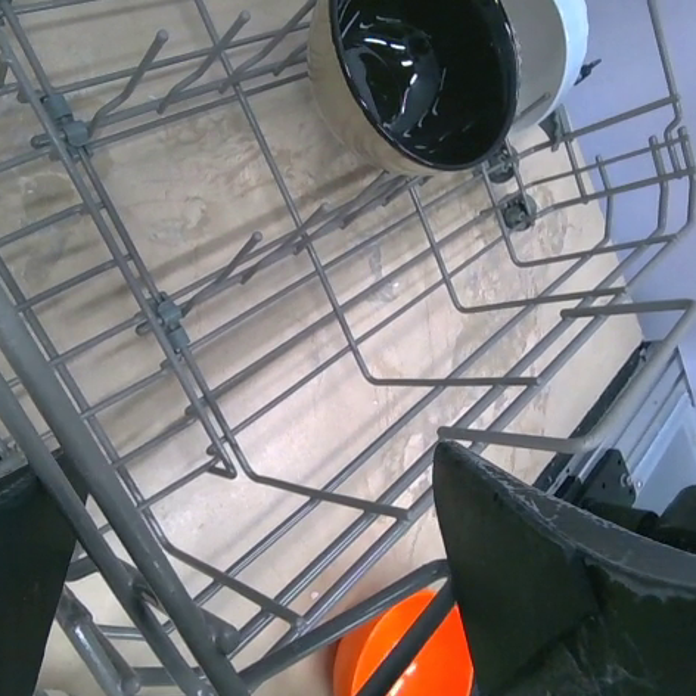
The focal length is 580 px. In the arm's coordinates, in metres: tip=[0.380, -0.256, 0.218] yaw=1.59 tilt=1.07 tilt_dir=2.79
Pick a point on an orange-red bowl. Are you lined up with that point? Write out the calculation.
Orange-red bowl: at (438, 679)
Where the gripper would land if lowered vertically: (75, 441)
Offset right in the picture ≈ 0.246 m
Offset up in the picture ≈ -0.170 m
Picture right, in the arm's axes = (cos(yaw), sin(yaw)) = (cos(1.59), sin(1.59)) = (-0.019, 1.000)
Picture up, in the arm's axes = (-sin(yaw), cos(yaw)) = (-1.000, -0.019)
Move = offset right × picture right + offset up × picture up = 0.246 × (-0.019, 1.000) + (-0.170) × (-1.000, -0.019) = (0.165, 0.249) m
Target = tip + move = (0.380, -0.256) + (0.165, 0.249) = (0.545, -0.007) m
Distance to move = √(0.165² + 0.249²) = 0.299 m
Lined up (within 0.02 m)? 0.299 ≥ 0.02, so no
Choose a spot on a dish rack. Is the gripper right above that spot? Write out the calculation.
Dish rack: at (283, 310)
Where the gripper would land if lowered vertically: (75, 441)
Offset right in the picture ≈ 0.133 m
Offset up in the picture ≈ 0.087 m
Picture right, in the arm's axes = (cos(yaw), sin(yaw)) = (cos(1.59), sin(1.59)) = (-0.019, 1.000)
Picture up, in the arm's axes = (-sin(yaw), cos(yaw)) = (-1.000, -0.019)
Move = offset right × picture right + offset up × picture up = 0.133 × (-0.019, 1.000) + 0.087 × (-1.000, -0.019) = (-0.090, 0.131) m
Target = tip + move = (0.380, -0.256) + (-0.090, 0.131) = (0.290, -0.125) m
Distance to move = √((-0.090)² + 0.131²) = 0.159 m
Lined up (within 0.02 m)? 0.159 ≥ 0.02, so no
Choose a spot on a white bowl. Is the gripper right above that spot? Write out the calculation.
White bowl: at (549, 28)
Where the gripper would land if lowered vertically: (75, 441)
Offset right in the picture ≈ 0.234 m
Offset up in the picture ≈ 0.251 m
Picture right, in the arm's axes = (cos(yaw), sin(yaw)) = (cos(1.59), sin(1.59)) = (-0.019, 1.000)
Picture up, in the arm's axes = (-sin(yaw), cos(yaw)) = (-1.000, -0.019)
Move = offset right × picture right + offset up × picture up = 0.234 × (-0.019, 1.000) + 0.251 × (-1.000, -0.019) = (-0.255, 0.229) m
Target = tip + move = (0.380, -0.256) + (-0.255, 0.229) = (0.125, -0.027) m
Distance to move = √((-0.255)² + 0.229²) = 0.343 m
Lined up (within 0.02 m)? 0.343 ≥ 0.02, so no
